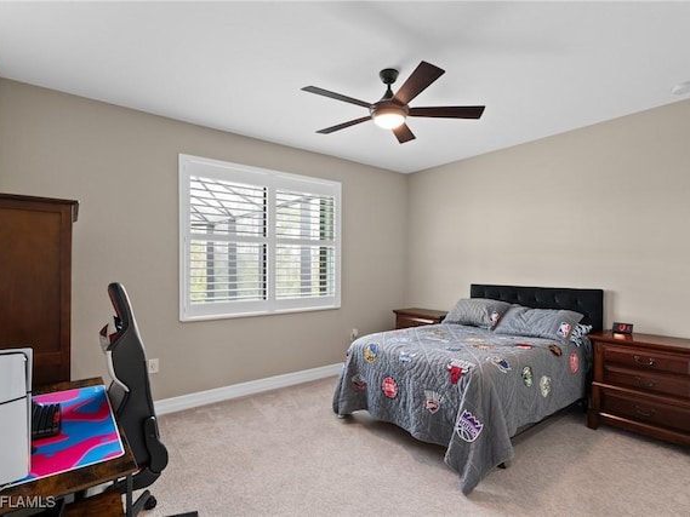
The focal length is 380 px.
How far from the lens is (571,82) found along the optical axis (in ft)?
8.65

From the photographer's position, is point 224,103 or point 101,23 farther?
point 224,103

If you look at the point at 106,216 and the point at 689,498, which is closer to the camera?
the point at 689,498

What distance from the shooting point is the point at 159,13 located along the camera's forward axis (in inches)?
79.6

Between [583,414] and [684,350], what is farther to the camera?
[583,414]

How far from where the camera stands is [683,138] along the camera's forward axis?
115 inches

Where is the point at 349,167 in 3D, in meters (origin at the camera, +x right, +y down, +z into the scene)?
(0.06, -1.12, 4.70)

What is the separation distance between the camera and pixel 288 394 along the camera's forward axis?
12.6 feet

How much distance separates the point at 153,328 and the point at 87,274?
67 centimetres

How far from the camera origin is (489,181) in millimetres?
4307

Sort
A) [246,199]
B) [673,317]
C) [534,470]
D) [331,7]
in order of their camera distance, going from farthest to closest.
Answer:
[246,199] > [673,317] > [534,470] > [331,7]

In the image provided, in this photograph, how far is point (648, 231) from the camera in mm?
3103

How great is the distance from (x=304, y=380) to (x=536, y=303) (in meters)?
2.58

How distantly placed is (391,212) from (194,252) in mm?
2596

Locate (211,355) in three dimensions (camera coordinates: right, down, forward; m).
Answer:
(-1.25, 0.91, 3.64)

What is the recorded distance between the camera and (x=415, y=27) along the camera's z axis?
2.06m

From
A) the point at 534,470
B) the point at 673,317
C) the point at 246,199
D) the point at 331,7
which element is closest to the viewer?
the point at 331,7

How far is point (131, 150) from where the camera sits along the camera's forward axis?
3259mm

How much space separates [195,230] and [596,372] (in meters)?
3.63

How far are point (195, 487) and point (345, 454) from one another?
934 millimetres

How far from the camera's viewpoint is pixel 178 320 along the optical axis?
347 centimetres

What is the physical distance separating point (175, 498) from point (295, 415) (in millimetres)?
1228

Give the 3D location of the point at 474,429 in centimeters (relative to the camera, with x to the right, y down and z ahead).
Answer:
(77, 101, 222)
